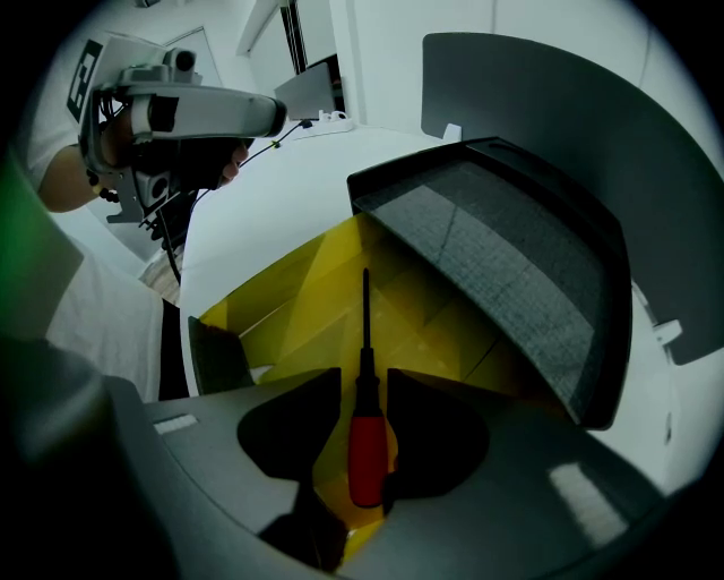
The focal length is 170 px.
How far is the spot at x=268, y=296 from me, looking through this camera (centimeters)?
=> 13.1
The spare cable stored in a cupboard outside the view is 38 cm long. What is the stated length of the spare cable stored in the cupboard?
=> 38 cm
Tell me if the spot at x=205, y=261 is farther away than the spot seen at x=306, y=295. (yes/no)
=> yes
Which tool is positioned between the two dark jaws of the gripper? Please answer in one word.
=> Screwdriver
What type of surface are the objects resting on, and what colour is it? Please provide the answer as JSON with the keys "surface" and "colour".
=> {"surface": "table", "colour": "white"}
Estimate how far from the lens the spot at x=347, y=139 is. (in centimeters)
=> 37.5
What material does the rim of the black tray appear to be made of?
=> Apparently plastic
